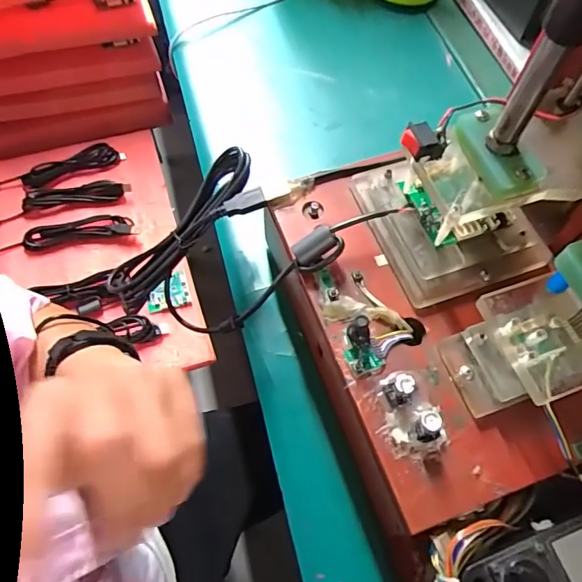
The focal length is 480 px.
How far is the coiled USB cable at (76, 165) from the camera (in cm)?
75.9
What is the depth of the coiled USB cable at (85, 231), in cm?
70.6
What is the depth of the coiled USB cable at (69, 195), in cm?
73.7
